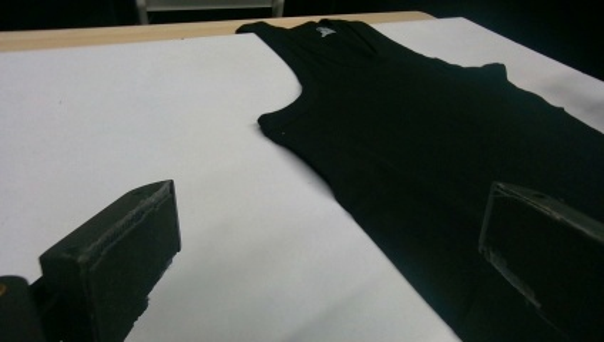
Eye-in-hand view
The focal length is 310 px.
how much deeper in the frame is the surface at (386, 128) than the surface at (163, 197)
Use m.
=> 0.212 m more distance.
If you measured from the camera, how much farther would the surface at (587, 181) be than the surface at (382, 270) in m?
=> The surface at (587, 181) sits 0.102 m further back.
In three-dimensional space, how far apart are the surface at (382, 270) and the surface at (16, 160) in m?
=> Estimated: 0.243 m.
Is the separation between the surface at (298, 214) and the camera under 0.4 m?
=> yes
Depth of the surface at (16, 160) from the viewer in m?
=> Depth: 0.198 m.
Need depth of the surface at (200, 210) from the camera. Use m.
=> Roughly 0.196 m.
